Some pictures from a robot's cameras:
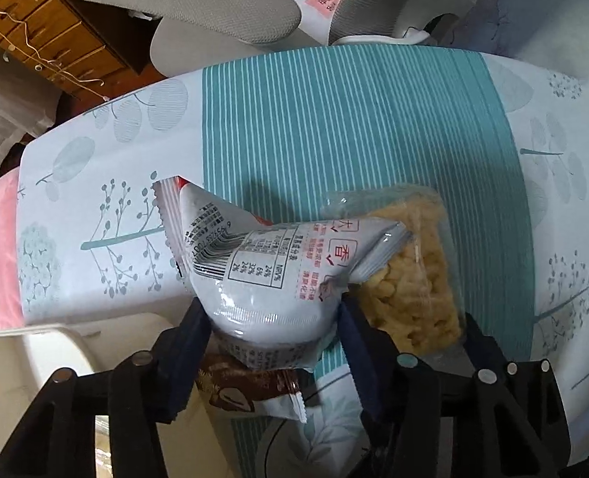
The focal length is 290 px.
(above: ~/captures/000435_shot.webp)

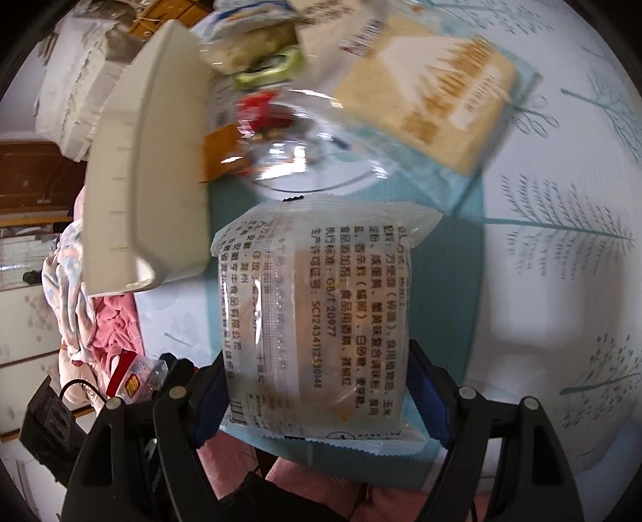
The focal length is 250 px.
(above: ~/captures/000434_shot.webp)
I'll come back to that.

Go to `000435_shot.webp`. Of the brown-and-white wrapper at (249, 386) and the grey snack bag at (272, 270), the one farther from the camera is the brown-and-white wrapper.
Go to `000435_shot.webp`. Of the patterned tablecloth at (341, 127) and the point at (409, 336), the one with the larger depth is the patterned tablecloth at (341, 127).
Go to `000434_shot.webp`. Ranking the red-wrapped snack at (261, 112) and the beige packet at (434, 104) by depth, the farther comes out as the red-wrapped snack.
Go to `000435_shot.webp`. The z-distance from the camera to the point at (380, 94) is 17.4 centimeters.
